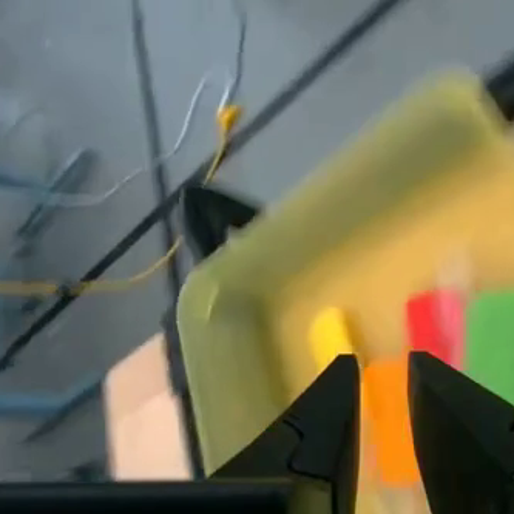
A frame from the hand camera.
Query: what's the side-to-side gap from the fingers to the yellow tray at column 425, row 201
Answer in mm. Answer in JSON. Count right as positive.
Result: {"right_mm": 40}
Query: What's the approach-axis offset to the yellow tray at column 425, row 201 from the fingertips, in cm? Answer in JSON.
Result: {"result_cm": 17.2}
